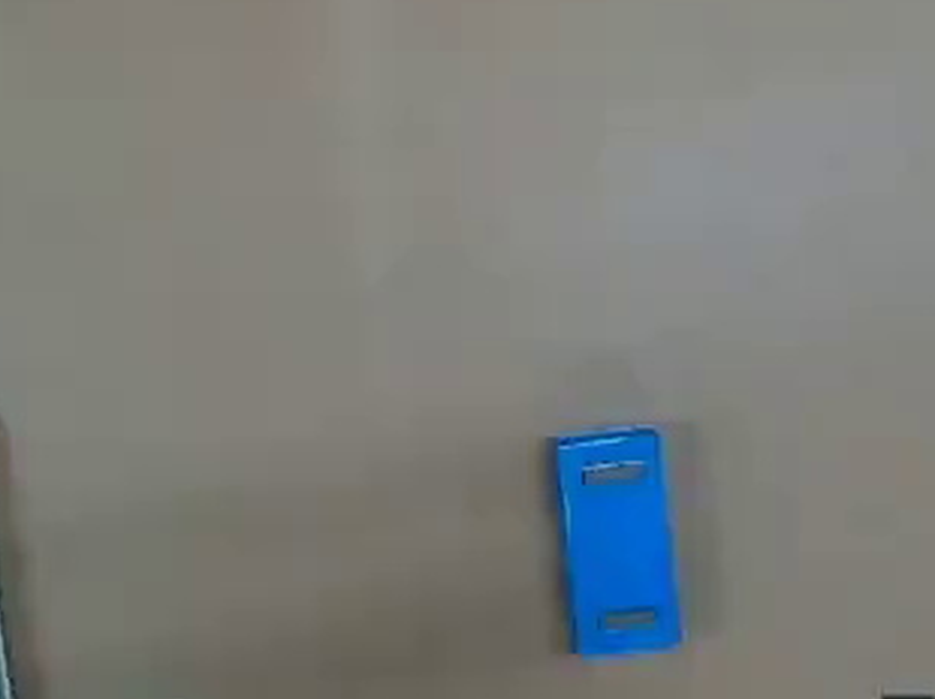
> Teleop here, how wide is the eraser so I can set the jaws, in centimeters?
5.6
> length the eraser please
Use centimeters.
11.2
